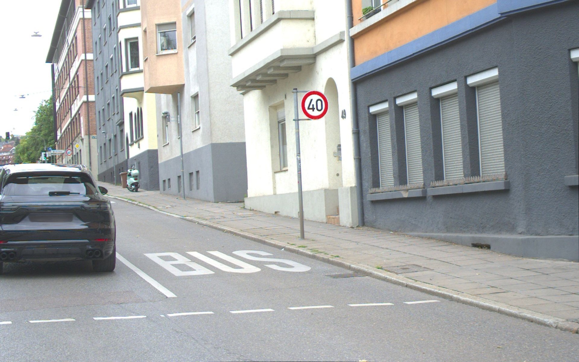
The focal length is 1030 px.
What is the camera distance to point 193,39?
41.2 meters

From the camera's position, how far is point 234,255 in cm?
1906

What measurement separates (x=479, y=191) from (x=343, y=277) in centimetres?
307

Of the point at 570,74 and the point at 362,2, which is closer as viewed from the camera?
the point at 570,74

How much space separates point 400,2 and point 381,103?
7.41 ft

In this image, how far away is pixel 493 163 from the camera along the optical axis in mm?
16975

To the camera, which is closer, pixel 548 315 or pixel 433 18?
pixel 548 315

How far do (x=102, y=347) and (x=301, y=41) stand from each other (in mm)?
16127

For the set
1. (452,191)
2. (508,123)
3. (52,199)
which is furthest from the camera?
(452,191)

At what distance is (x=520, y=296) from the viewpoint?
1205 centimetres

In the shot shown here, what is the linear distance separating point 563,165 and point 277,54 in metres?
12.2

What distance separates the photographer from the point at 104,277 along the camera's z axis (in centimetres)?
1538

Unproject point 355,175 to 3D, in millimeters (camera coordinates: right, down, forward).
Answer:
(1509, -43, 22924)

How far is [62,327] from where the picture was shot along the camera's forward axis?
10.5m

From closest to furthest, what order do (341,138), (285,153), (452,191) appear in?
(452,191)
(341,138)
(285,153)

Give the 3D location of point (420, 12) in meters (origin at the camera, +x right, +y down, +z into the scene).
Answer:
(2.47, -3.05, 19.25)

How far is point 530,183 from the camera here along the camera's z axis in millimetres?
15417

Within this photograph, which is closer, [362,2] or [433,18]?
[433,18]

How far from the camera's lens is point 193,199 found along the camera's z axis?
40.4 meters

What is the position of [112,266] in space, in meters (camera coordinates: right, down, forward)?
(-2.56, 1.29, 15.05)

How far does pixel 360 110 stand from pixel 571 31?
8.29 m

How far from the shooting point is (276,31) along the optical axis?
25.7 meters

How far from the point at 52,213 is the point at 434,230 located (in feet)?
25.1
